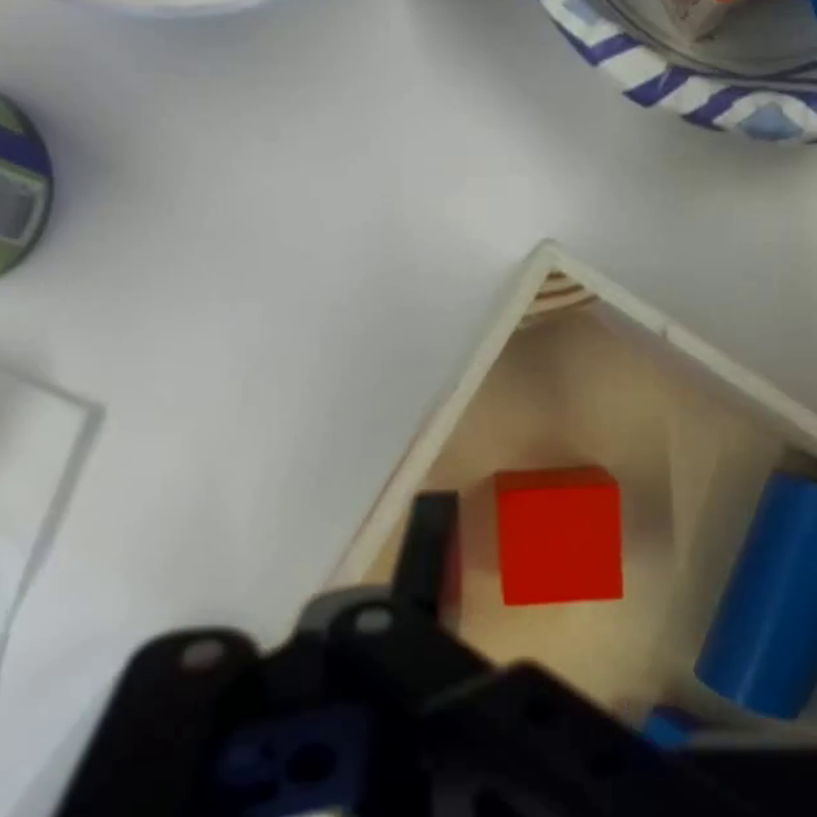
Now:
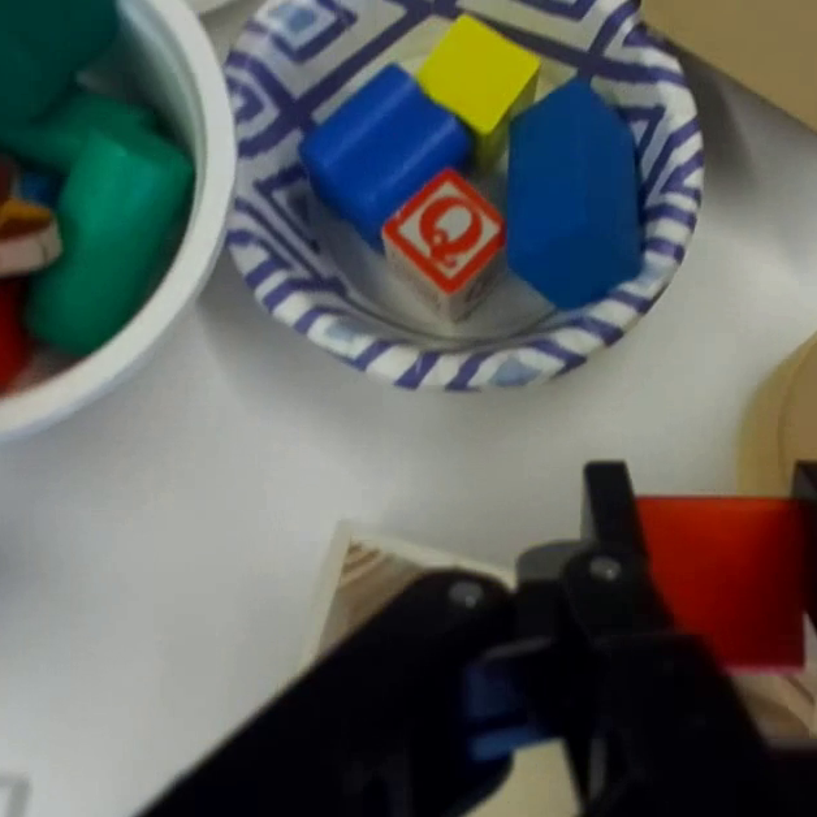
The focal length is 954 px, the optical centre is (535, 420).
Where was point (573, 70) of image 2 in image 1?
out of view
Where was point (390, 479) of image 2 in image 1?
[567, 204]
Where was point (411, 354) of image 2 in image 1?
[658, 63]
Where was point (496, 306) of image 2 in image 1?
[748, 35]
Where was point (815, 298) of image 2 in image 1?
out of view
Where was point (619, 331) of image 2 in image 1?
out of view
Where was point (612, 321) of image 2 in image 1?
out of view
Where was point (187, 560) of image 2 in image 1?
[320, 225]
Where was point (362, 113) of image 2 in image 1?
out of view
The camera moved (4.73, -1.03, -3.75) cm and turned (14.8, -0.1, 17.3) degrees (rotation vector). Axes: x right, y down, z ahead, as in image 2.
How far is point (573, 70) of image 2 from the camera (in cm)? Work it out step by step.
Match in image 1: out of view, so can't triangulate
Estimated depth ≈ 32.1 cm
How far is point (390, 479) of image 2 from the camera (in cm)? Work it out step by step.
Match in image 1: (567, 204)
Lens distortion: small
Corrected for the turn = (567, 204) rotated by (-14.8, 0.1, -17.3) degrees = (540, 450)
Parallax in x = 540 - 390 = 150 px
Pixels from centre = 540 - 535 = 5 px
Depth = (focal length · move right - pixels from centre · move ahead) / parallax = (954 · 4.73 - 5 · (-3.75)) / 150 = (4512.42 - (-18.75)) / 150 = 4531.17 / 150 = 30.2 cm
